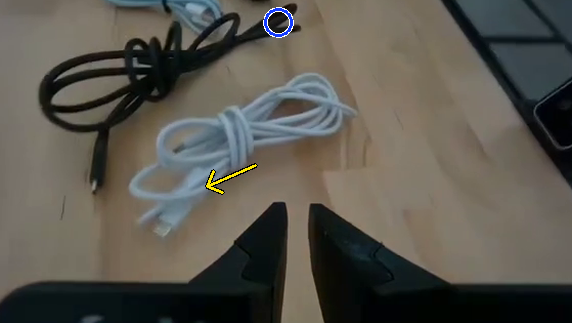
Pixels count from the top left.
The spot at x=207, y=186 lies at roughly 7.1 inches from the camera.
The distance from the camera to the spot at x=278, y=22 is 11.2 inches.
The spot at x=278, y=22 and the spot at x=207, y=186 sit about 6.8 inches from each other.
